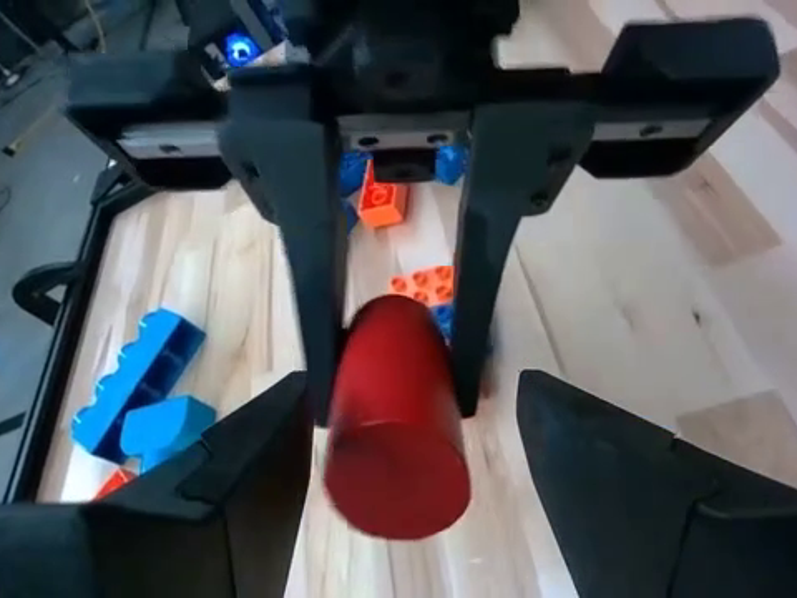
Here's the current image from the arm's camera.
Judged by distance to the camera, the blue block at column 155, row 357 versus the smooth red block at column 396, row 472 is farther.
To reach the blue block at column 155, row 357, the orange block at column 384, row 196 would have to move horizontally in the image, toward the left.
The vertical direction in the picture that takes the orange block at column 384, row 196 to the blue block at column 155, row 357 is down.
